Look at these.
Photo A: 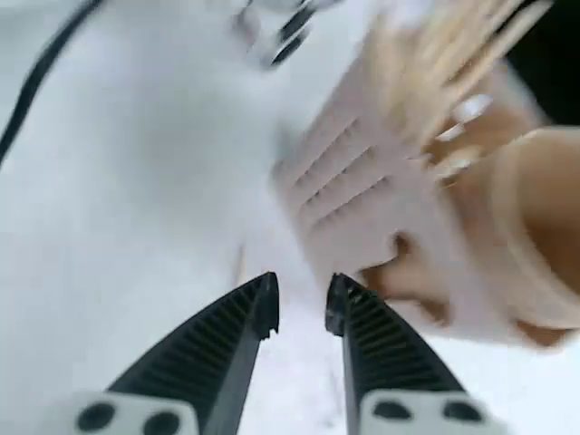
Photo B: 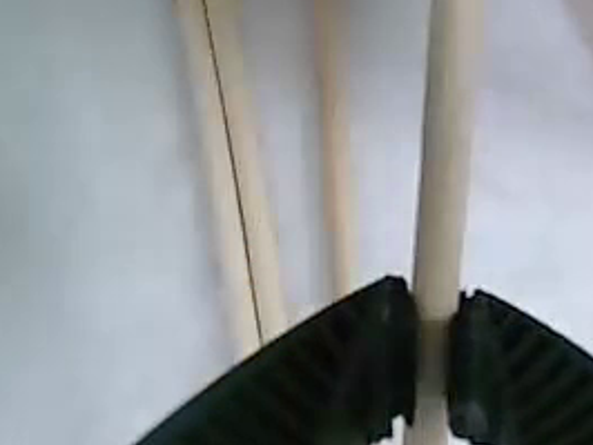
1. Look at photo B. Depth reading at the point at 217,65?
Approx. 0.205 metres.
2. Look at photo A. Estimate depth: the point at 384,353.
Approx. 0.095 metres.
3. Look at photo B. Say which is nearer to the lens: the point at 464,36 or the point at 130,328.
The point at 464,36.
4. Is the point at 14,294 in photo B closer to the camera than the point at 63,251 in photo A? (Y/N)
Y.
